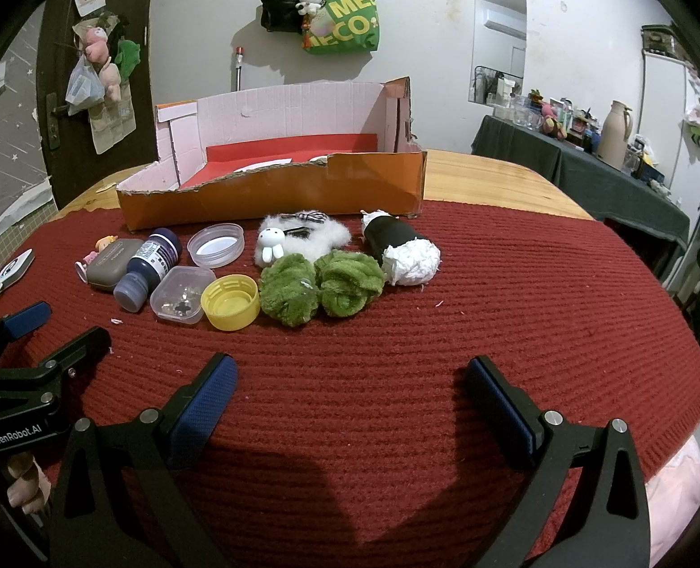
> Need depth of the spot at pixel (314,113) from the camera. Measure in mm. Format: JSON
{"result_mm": 330}
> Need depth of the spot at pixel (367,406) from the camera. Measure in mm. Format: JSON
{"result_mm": 101}
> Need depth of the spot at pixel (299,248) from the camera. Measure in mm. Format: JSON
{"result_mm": 159}
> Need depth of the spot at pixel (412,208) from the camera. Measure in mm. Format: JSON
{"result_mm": 212}
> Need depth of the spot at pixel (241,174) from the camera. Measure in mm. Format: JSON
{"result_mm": 163}
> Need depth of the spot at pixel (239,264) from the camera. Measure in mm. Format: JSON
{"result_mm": 167}
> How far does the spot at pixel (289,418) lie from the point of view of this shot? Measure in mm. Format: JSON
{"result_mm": 96}
